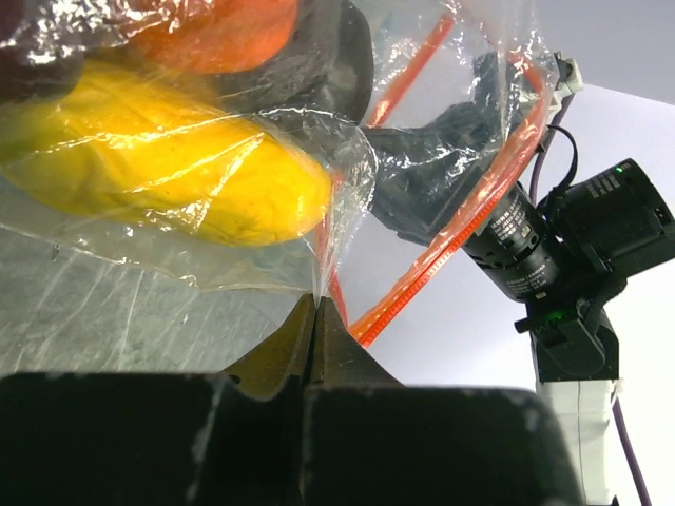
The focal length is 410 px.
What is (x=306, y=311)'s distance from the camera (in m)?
0.124

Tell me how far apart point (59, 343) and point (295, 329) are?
0.175m

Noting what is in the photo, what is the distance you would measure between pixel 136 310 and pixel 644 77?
929mm

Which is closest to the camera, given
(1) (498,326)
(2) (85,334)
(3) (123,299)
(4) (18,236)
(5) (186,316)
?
(4) (18,236)

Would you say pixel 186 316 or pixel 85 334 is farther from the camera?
pixel 186 316

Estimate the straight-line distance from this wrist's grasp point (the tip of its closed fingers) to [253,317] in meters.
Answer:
0.463

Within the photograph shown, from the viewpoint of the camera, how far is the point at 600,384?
12.87 inches

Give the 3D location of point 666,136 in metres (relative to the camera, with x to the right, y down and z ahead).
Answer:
(0.646, -0.233, 0.799)

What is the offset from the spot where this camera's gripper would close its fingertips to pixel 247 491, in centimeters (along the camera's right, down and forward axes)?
(-0.5, 1.1, -9.9)

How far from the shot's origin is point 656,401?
26.66 inches

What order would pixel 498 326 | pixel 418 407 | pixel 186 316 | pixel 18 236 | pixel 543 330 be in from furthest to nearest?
pixel 498 326 → pixel 186 316 → pixel 543 330 → pixel 18 236 → pixel 418 407

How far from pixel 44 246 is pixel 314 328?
0.151 meters

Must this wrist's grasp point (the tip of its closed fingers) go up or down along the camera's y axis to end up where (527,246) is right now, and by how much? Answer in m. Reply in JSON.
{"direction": "up", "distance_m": 0.024}

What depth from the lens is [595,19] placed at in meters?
0.679

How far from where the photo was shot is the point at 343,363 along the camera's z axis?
8.6cm

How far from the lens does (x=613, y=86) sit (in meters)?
0.806

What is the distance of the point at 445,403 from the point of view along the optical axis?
0.106 ft

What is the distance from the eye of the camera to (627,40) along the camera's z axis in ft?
2.288

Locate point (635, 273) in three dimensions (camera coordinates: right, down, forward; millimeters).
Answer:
(209, 12, 285)

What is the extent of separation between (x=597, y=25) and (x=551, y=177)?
0.859ft

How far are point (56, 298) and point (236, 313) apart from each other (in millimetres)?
307

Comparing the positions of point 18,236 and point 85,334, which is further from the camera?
point 85,334

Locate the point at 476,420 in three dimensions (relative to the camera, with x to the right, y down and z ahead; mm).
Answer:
(11, 13, 31)

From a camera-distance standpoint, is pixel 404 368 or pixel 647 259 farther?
pixel 404 368

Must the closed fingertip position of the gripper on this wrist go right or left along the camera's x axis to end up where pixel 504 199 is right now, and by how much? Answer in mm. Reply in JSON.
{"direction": "right", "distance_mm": 114}

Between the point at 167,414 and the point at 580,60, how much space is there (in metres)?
0.960

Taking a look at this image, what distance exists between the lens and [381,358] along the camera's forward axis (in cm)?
82.0
